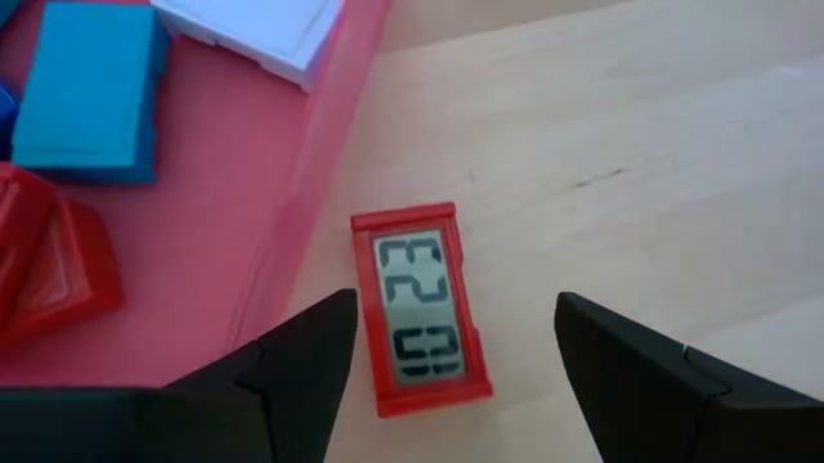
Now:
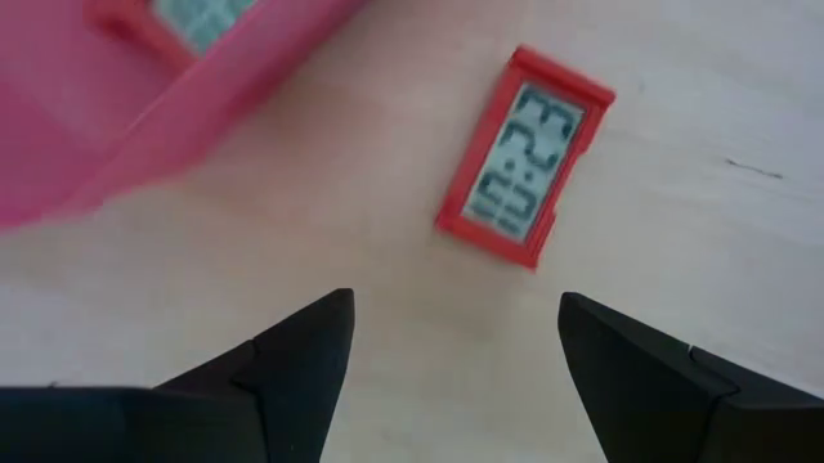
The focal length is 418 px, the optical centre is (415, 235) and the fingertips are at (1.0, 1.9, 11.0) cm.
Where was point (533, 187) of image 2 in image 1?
[442, 319]
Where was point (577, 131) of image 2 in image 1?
[445, 248]
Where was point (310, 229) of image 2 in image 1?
out of view
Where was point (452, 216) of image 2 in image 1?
[390, 396]
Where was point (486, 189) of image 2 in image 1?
[404, 351]
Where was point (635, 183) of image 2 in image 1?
[523, 252]
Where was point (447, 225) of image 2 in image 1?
[391, 407]
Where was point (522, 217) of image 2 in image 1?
[451, 352]
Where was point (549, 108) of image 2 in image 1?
[409, 246]
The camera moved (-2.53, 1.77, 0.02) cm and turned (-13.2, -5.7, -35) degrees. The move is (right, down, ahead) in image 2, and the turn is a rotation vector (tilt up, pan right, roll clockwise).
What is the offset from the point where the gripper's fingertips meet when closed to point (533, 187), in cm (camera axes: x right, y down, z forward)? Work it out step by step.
Same point in image 1: (442, 319)
Lens distortion: small
Corrected for the turn = (442, 319) rotated by (13.2, 5.7, 35) degrees = (457, 240)
Shift in x = 457 - 533 = -76 px
Pixels from centre = 457 - 415 = 42 px
Depth = (focal length * move right - pixels from centre * move ahead) / shift = (418 * (-2.53) - 42 * 0.02) / (-76) = (-1057.54 - 0.84) / (-76) = -1058.38 / (-76) = 13.9 cm
Right of the camera = (x - centre x) * depth / focal length = (533 - 415) * 13.9 / 418 = 3.9 cm
Down from the camera = (y - centre y) * depth / focal length = (187 - 235) * 13.9 / 418 = -1.6 cm
From the fingertips = (right, down, depth) - fingertips = (3.9, -1.6, 13.9) - (1.0, 1.9, 11.0) = (2.9, -3.5, 2.9) cm
Between the fingers? no
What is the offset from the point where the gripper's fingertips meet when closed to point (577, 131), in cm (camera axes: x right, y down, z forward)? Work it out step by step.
Same point in image 1: (445, 248)
Lens distortion: small
Corrected for the turn = (445, 248) rotated by (13.2, 5.7, 35) degrees = (501, 184)
Shift in x = 501 - 577 = -76 px
Pixels from centre = 501 - 415 = 86 px
Depth = (focal length * move right - pixels from centre * move ahead) / shift = (418 * (-2.53) - 86 * 0.02) / (-76) = (-1057.54 - 1.72) / (-76) = -1059.26 / (-76) = 13.9 cm
Right of the camera = (x - centre x) * depth / focal length = (577 - 415) * 13.9 / 418 = 5.4 cm
Down from the camera = (y - centre y) * depth / focal length = (131 - 235) * 13.9 / 418 = -3.5 cm
From the fingertips = (right, down, depth) - fingertips = (5.4, -3.5, 13.9) - (1.0, 1.9, 11.0) = (4.4, -5.4, 2.9) cm
Between the fingers? no
